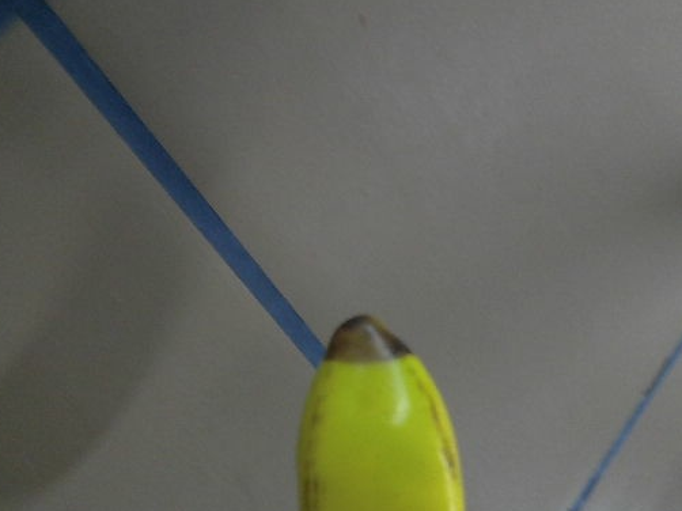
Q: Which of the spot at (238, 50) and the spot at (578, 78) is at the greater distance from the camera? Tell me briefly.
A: The farther one is the spot at (578, 78).
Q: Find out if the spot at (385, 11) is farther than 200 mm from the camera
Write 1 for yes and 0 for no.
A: 1
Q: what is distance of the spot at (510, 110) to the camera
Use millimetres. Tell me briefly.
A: About 284 mm from the camera.
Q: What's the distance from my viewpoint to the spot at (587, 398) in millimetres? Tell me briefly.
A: Somewhere near 300 mm.
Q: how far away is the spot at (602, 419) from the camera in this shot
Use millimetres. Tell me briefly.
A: It's 303 mm away.
